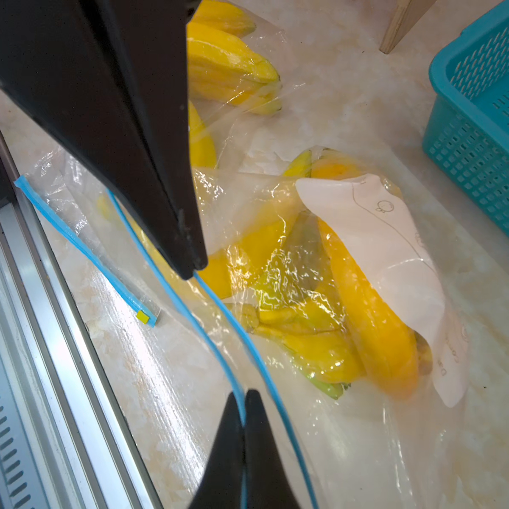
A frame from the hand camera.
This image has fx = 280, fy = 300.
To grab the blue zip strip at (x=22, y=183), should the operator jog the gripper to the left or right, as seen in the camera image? left
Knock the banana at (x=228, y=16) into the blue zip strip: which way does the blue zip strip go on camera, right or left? left
